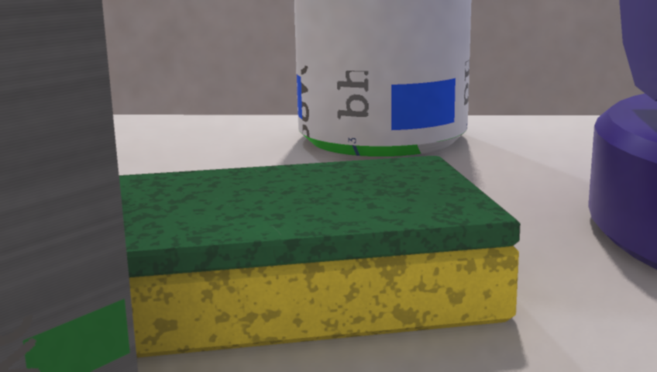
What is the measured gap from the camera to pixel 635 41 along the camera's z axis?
255mm

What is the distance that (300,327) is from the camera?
185 millimetres

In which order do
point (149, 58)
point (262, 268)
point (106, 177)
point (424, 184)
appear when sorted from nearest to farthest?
point (106, 177) < point (262, 268) < point (424, 184) < point (149, 58)

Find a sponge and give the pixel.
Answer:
(313, 253)

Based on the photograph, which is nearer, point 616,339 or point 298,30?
point 616,339

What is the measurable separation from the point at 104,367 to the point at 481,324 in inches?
3.53

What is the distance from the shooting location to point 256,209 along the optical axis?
20.1 cm

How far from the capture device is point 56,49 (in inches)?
5.21

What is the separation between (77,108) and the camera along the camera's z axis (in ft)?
0.450

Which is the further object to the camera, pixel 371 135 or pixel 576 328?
pixel 371 135

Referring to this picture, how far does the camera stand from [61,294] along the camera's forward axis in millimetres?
141

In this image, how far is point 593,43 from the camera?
75.7 centimetres

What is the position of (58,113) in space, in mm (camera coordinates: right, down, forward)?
(-45, -12, 134)

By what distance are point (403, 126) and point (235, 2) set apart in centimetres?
48.1

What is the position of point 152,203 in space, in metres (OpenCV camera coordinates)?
(-0.045, 0.004, 0.207)

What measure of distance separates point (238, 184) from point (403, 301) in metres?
0.061

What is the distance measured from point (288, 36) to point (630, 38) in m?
0.549

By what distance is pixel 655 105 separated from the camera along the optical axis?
0.269 m
